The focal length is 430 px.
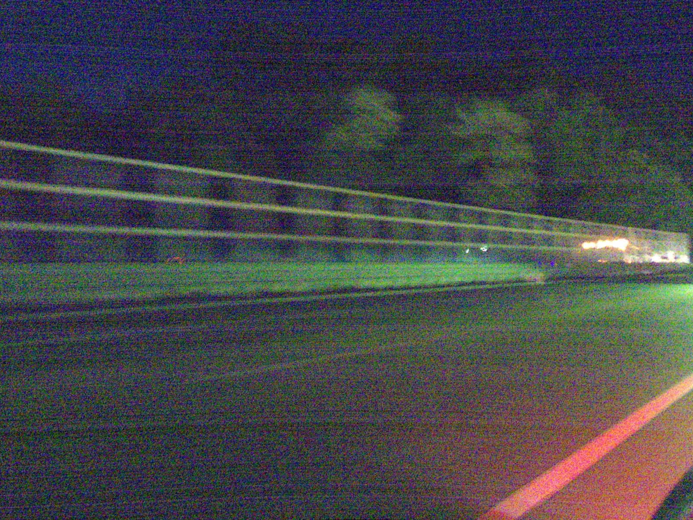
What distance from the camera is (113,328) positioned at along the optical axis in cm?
867

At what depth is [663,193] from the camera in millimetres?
49838

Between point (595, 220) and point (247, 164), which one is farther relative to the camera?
point (595, 220)

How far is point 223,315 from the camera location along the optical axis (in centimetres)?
1058

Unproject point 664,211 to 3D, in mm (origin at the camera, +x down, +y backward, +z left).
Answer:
(-4982, -45374, -34225)

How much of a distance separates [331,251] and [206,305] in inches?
598

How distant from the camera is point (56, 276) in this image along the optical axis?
421 inches

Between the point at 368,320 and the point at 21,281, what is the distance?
816 cm

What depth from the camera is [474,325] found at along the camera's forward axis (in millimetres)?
9214

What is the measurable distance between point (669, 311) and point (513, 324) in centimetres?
580

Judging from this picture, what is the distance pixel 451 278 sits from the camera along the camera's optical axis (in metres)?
21.6

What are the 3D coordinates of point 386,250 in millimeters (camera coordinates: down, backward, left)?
(-524, -24107, -2251)

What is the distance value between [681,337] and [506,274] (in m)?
15.5

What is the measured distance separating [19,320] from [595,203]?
47.2 metres

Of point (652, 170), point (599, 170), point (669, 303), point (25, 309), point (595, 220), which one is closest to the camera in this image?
point (25, 309)

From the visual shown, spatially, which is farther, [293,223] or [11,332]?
[293,223]

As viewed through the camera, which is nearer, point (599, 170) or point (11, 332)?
point (11, 332)

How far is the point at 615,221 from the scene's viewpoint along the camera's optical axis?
127ft

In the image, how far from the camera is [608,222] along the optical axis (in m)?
39.6

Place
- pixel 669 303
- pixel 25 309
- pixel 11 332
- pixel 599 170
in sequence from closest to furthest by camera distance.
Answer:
pixel 11 332 → pixel 25 309 → pixel 669 303 → pixel 599 170

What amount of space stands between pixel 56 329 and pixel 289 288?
323 inches

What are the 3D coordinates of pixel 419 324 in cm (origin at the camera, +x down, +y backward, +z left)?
(135, -932, -159)

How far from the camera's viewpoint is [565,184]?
47016 mm
